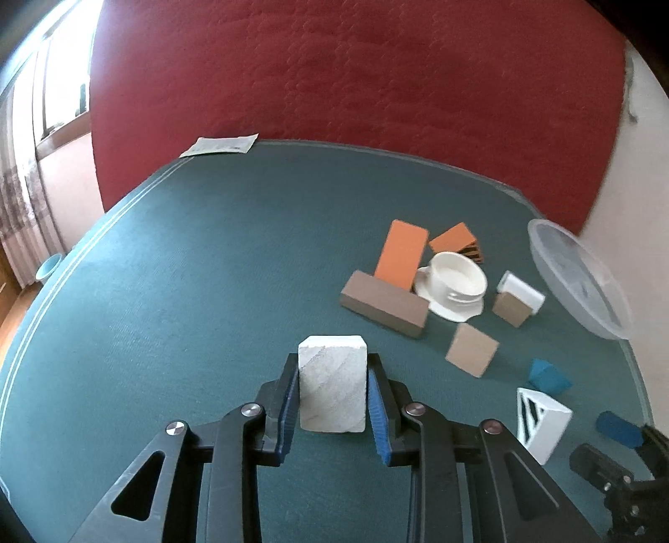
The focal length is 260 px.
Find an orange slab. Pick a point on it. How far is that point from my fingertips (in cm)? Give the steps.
Where the fingertips would meet: pixel (335, 359), depth: about 13.1 cm
Orange slab: pixel (402, 255), depth: about 18.0 cm
Forward = object depth - fingertip depth = 18.0 - 13.1 = 4.9 cm
Right of the fingertips: about 4.8 cm
Down from the fingertips: about -6.1 cm
Distance = sqrt(forward^2 + right^2 + down^2) = sqrt(4.9^2 + 4.8^2 + (-6.1)^2) = 9.2 cm
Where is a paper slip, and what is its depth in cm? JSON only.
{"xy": [220, 145], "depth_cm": 40.3}
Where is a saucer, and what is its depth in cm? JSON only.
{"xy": [461, 311], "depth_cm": 17.1}
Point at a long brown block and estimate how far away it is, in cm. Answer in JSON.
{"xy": [385, 303], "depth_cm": 15.8}
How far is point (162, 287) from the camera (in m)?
0.160
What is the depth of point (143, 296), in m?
0.151
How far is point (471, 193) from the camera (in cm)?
37.7
